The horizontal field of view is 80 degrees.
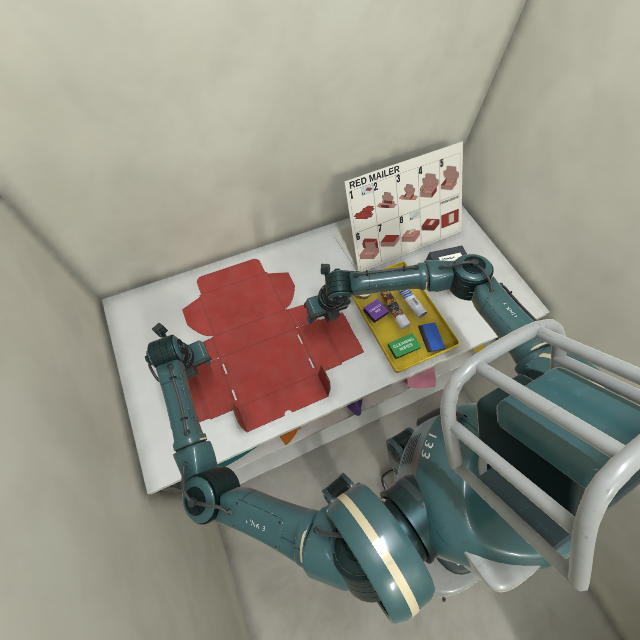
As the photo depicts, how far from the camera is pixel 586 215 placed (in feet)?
3.323

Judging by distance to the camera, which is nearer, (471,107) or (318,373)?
(318,373)

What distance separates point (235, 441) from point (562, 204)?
110.2cm

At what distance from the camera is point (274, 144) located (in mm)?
992

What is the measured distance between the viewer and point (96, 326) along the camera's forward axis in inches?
42.49

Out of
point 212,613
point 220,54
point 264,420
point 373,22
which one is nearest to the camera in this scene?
point 220,54

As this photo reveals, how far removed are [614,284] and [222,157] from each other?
1068 millimetres

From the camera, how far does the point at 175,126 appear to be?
0.844 m

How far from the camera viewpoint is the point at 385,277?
873mm

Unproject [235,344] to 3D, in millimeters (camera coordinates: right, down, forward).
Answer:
(-249, 72, 1130)

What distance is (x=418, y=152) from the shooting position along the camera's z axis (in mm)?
1256

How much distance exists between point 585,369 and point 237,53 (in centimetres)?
83.2

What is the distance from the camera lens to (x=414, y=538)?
0.541m

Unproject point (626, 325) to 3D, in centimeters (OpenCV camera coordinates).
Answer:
(81.6, 1.5, 102.0)

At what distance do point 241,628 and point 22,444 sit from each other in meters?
1.223

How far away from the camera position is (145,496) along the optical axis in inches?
37.54

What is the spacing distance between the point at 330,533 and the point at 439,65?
1118 mm

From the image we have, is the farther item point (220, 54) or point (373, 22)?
point (373, 22)

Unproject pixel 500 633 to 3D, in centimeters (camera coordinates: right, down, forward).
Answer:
(69.8, 121.2, 148.2)

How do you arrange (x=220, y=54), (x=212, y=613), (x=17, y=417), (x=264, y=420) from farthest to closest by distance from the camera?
(x=212, y=613), (x=264, y=420), (x=220, y=54), (x=17, y=417)

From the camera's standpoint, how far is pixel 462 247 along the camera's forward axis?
123.9 cm

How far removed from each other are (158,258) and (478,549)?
106.8 centimetres

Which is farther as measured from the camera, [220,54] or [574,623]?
[574,623]
